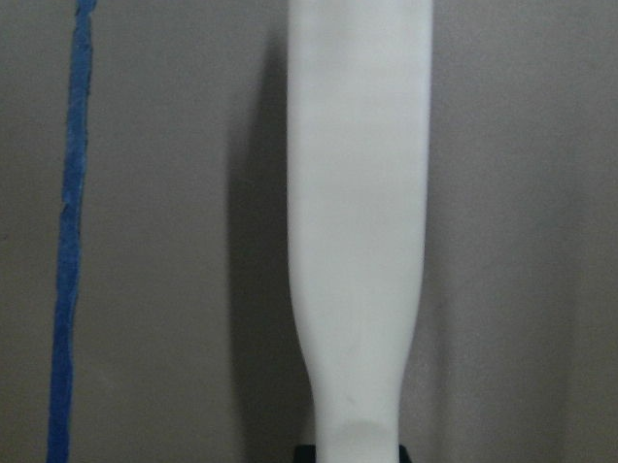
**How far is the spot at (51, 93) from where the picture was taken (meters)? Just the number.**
0.199

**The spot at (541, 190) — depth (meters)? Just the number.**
0.206

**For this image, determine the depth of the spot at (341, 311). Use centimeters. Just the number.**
10.9

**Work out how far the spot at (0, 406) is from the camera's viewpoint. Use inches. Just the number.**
7.8

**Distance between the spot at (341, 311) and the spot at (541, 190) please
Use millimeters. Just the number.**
144

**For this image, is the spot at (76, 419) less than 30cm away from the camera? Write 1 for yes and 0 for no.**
1

